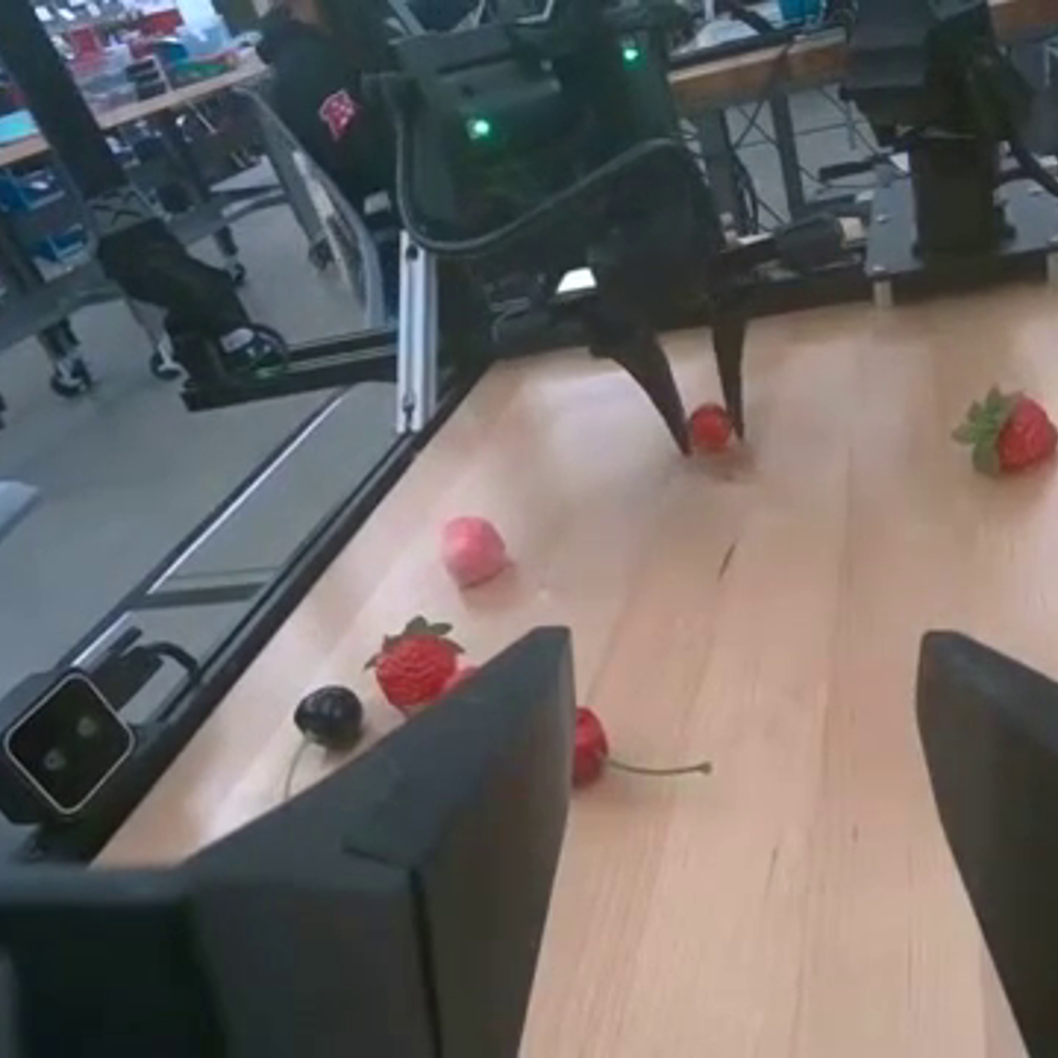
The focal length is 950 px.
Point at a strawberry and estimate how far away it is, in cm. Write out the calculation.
Position in the image: (1006, 427)
Edge pixels: (974, 461), (1039, 406)
Size in pixels = sqrt((1039 - 974)**2 + (461 - 406)**2) = 85 px
Physical size ~ 3.7 cm
Distance from the camera = focal length * physical size / size in pixels = 950 * 3.7 / 85 = 41.4 cm
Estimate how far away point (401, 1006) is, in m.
0.05
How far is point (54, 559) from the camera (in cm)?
316.0
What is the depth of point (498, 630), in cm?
43.1
